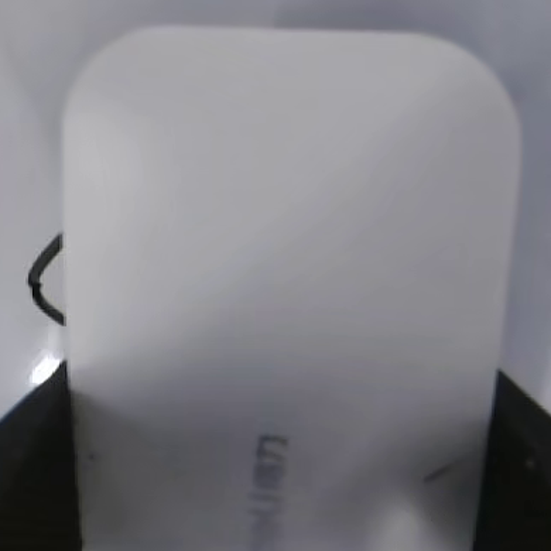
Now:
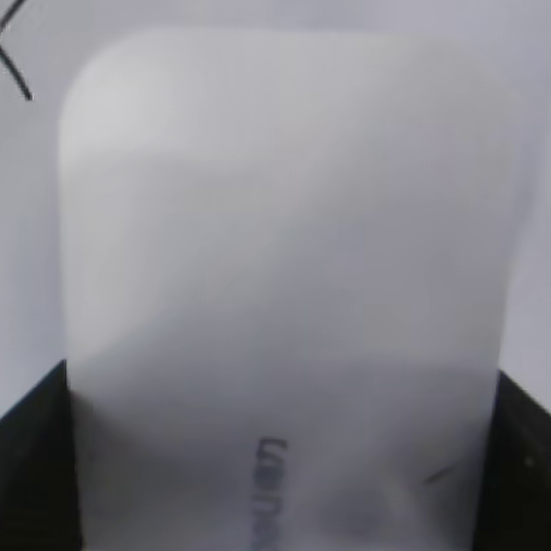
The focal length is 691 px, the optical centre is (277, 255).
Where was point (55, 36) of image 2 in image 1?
out of view
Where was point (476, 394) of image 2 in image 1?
moved
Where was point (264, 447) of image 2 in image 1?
moved
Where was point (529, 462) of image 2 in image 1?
on the gripper
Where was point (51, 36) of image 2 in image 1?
out of view
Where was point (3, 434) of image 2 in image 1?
on the gripper
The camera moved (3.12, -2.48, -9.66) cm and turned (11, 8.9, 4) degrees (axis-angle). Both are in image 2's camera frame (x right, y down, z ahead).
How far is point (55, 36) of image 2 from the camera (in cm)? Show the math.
Same point in image 1: out of view, so can't triangulate
Estimated depth ≈ 21.3 cm
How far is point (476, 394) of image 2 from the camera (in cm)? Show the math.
Same point in image 1: it moved, so can't triangulate
Estimated depth ≈ 9.6 cm
